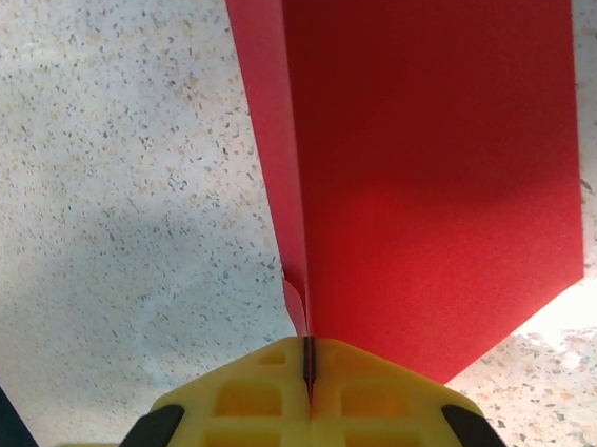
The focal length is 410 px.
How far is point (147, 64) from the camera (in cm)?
16.5
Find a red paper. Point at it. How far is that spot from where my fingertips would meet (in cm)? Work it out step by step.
Where the fingertips would meet: at (311, 361), depth: about 9.3 cm
Red paper: at (434, 145), depth: about 10.5 cm
Forward = object depth - fingertip depth = 10.5 - 9.3 = 1.2 cm
Right of the fingertips: about 3.1 cm
Down from the fingertips: about -5.1 cm
Distance = sqrt(forward^2 + right^2 + down^2) = sqrt(1.2^2 + 3.1^2 + (-5.1)^2) = 6.1 cm
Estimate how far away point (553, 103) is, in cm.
9.4
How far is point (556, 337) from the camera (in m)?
0.117
